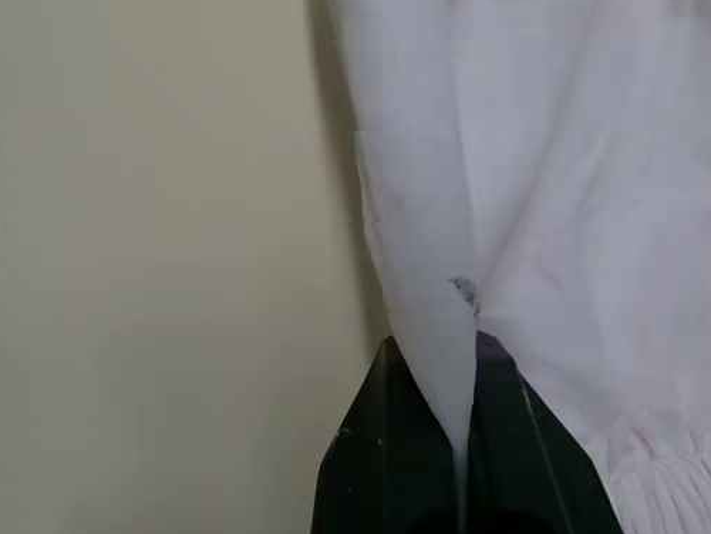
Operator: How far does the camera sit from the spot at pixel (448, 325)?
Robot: 69mm
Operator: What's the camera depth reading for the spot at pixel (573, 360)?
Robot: 93mm
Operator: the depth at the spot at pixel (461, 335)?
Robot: 69mm
